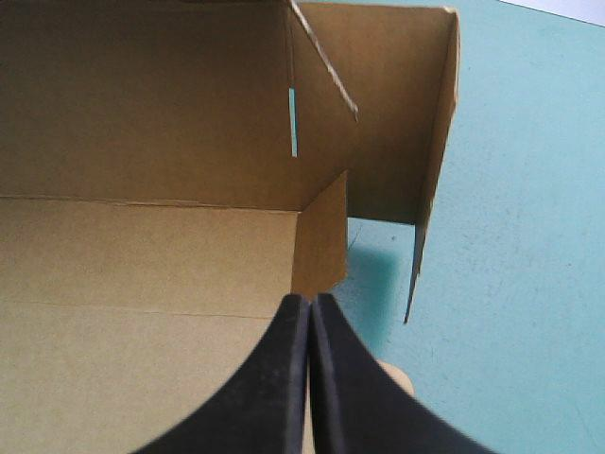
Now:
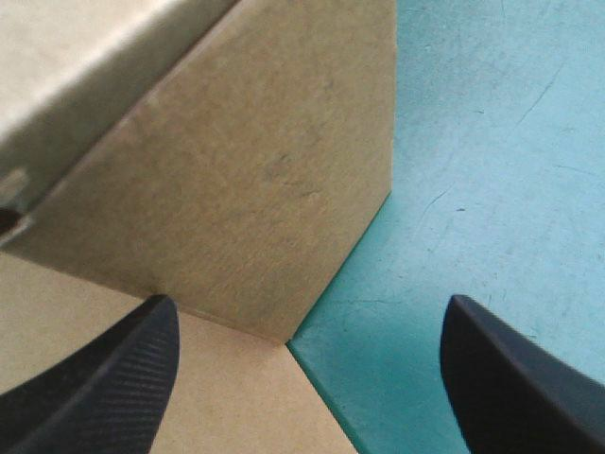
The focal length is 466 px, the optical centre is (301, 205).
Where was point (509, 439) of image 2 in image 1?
on the gripper
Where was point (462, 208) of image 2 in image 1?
hidden
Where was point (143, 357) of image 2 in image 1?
on the gripper
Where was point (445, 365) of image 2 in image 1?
on the gripper
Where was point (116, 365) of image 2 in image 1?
on the gripper
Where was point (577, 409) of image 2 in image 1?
on the gripper
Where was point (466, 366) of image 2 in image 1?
on the gripper
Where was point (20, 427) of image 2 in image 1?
on the gripper
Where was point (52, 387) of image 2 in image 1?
on the gripper
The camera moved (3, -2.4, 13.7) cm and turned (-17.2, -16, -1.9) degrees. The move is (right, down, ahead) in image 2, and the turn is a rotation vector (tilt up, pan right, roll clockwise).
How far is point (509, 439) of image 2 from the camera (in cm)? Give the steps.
Same point in image 1: it moves with the camera, so can't triangulate
Estimated depth ≈ 8.6 cm
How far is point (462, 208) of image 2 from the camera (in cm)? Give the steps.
Same point in image 1: hidden, so can't triangulate
Estimated depth ≈ 24.5 cm
